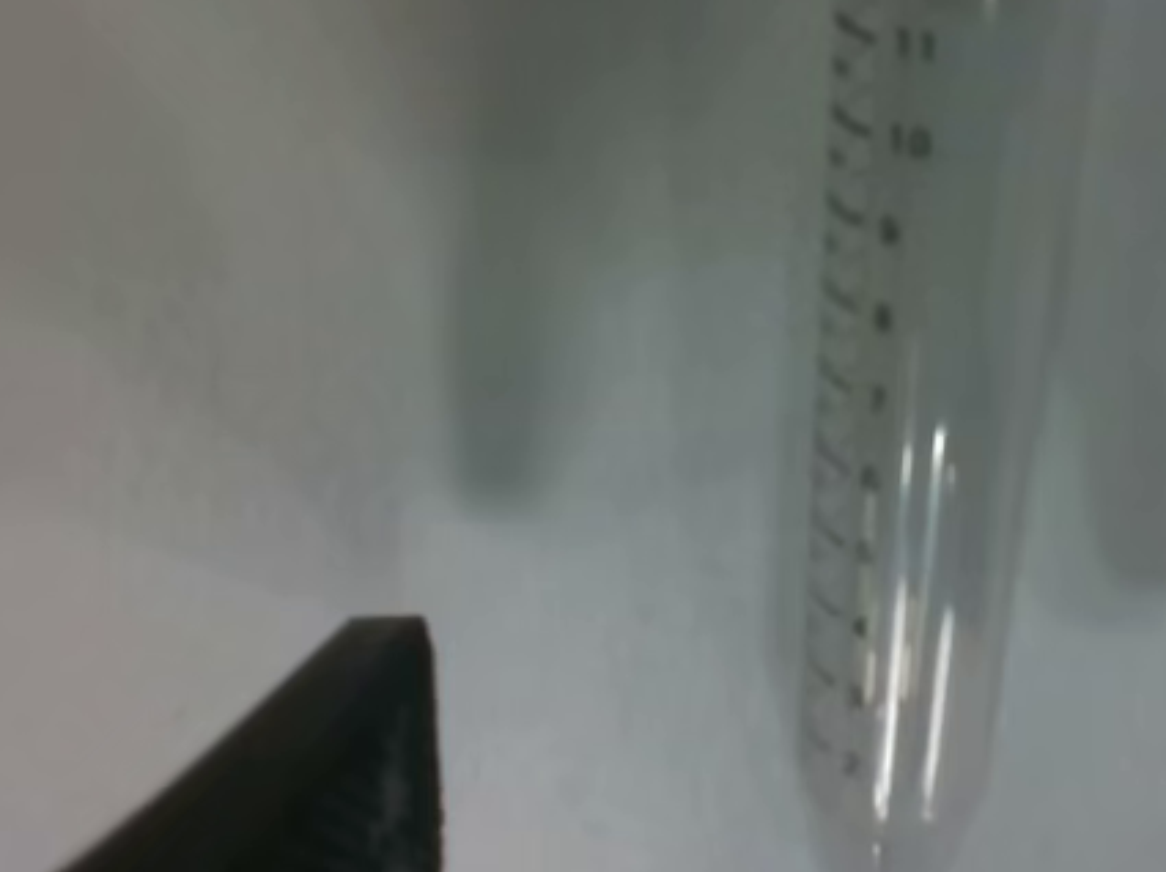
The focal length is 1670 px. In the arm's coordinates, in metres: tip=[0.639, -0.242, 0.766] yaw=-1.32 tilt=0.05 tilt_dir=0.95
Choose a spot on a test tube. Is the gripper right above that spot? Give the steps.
Test tube: at (942, 335)
Going straight down, the gripper lands at: (798, 565)
Error right in the image ≈ 0.012 m
Error up in the image ≈ 0.022 m
Image right, in the arm's axes = (cos(yaw), sin(yaw)) = (cos(-1.32), sin(-1.32)) = (0.248, -0.969)
Image up, in the arm's axes = (-sin(yaw), cos(yaw)) = (0.969, 0.248)
Move = error right × image right + error up × image up = 0.012 × (0.248, -0.969) + 0.022 × (0.969, 0.248) = (0.024, -0.006) m
New position = tip + move = (0.639, -0.242) + (0.024, -0.006) = (0.663, -0.248) m
Length of the move = √(0.024² + (-0.006)²) = 0.025 m
Lined up (within 0.02 m)? 0.025 ≥ 0.02, so no
